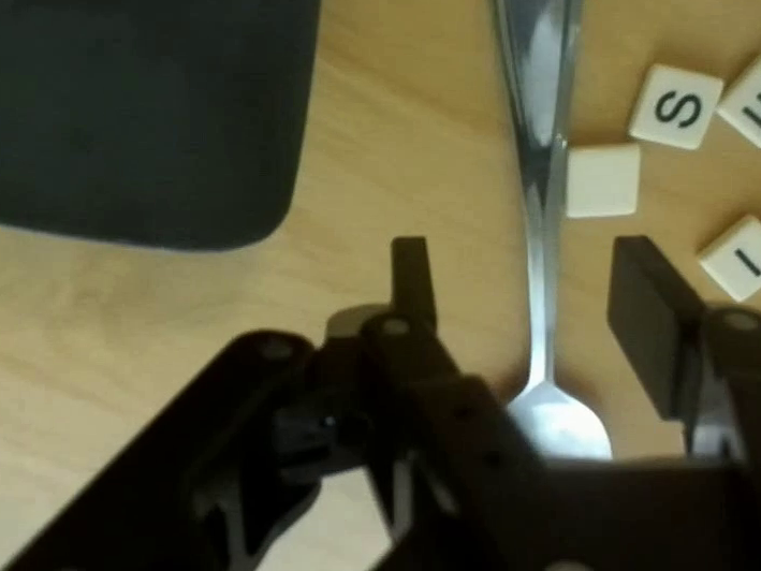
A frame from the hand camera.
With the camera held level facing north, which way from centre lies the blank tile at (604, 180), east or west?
east
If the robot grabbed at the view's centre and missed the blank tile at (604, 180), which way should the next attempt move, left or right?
right
